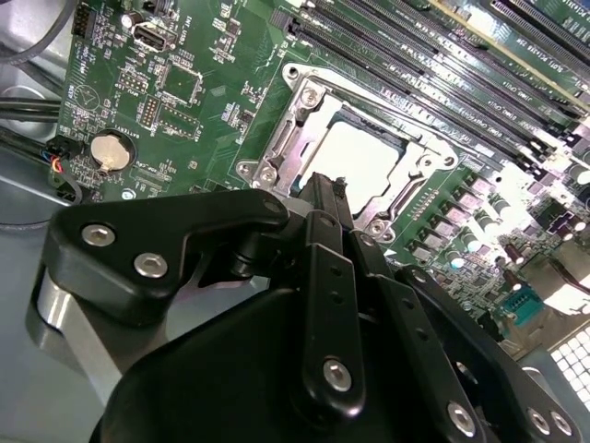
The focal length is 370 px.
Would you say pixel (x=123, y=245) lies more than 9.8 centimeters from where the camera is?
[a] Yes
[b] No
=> b
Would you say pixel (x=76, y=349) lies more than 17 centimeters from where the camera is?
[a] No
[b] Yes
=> a
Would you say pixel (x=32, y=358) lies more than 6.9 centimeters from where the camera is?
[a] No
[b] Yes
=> b
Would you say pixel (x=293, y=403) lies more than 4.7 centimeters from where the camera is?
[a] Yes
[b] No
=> a
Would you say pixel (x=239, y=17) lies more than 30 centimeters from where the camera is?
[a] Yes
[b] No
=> b
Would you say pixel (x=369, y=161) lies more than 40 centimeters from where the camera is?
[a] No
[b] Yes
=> a
